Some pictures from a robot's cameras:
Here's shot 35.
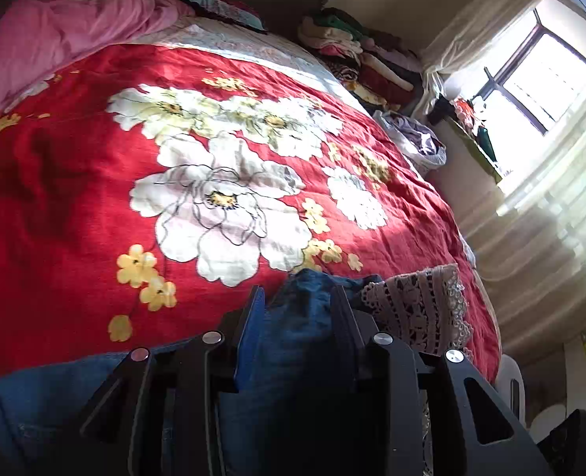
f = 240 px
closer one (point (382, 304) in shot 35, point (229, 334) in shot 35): Point (229, 334) in shot 35.
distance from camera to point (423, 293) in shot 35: 5.2 inches.
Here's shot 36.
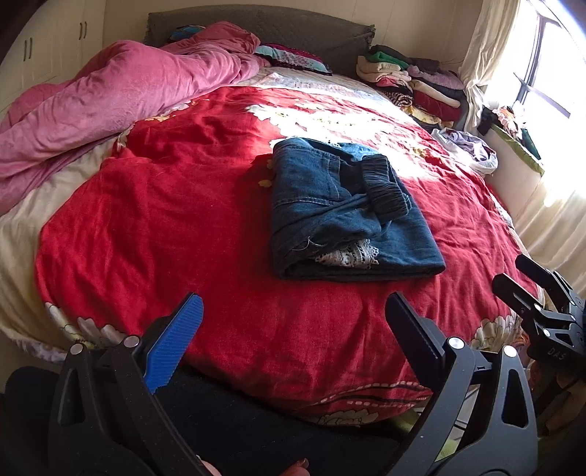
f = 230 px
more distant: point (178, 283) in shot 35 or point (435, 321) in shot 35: Point (178, 283) in shot 35.
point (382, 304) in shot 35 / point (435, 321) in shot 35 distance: 1.5 inches.
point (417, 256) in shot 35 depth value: 12.3 inches.
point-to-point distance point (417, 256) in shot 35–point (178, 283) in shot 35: 11.9 inches.
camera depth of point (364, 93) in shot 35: 56.7 inches.
